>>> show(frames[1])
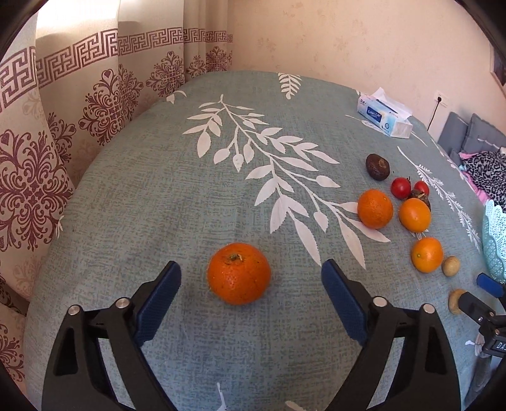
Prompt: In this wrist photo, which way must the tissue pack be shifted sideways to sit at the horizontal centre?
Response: Left.

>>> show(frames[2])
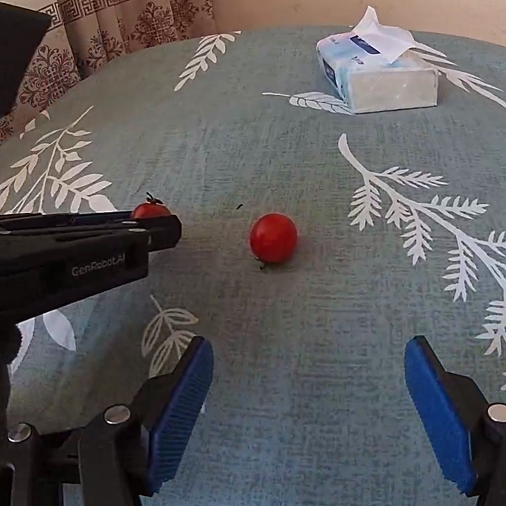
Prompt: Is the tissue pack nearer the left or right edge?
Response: Right.

